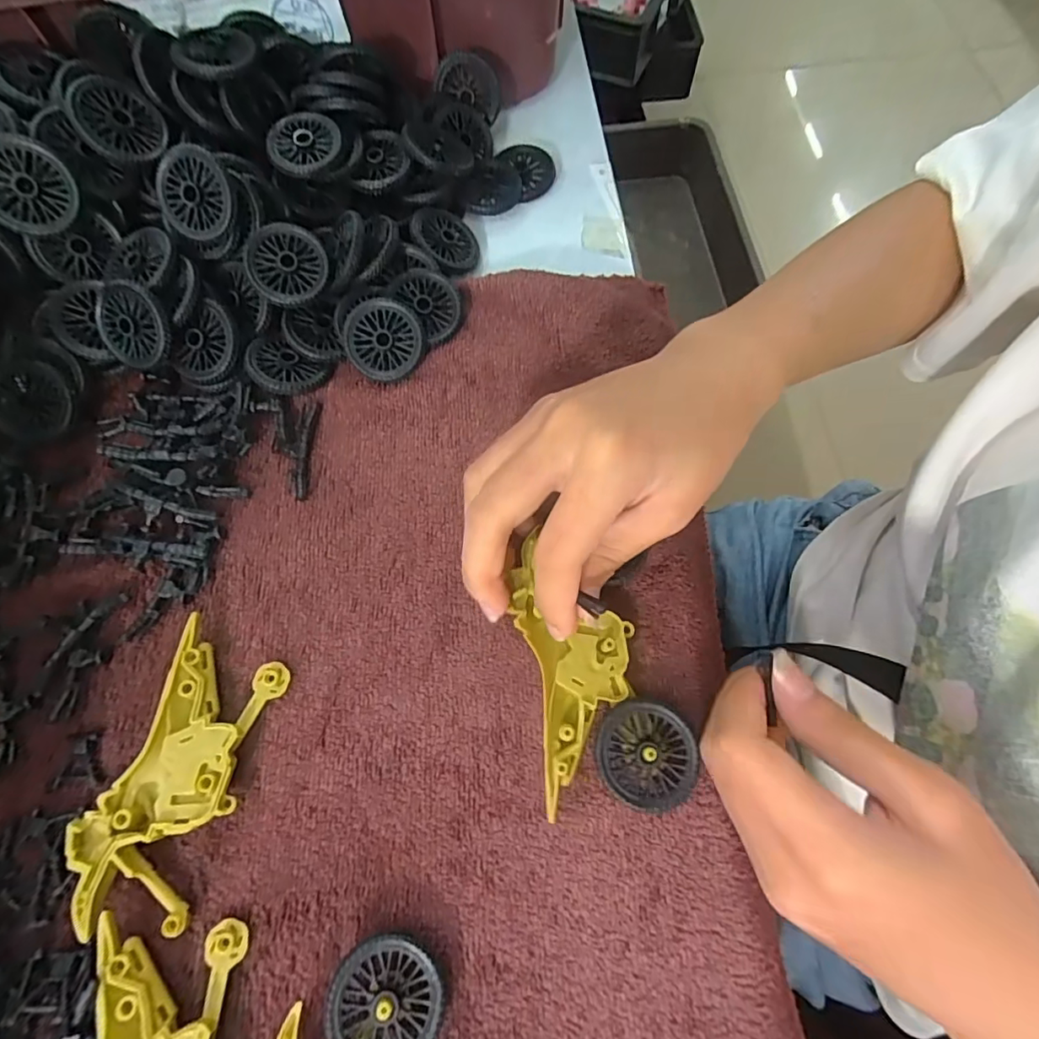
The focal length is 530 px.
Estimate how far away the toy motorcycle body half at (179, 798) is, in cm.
20.2
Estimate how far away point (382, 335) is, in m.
0.253
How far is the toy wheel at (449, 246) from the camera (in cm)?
28.1
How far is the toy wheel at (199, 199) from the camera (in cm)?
24.2
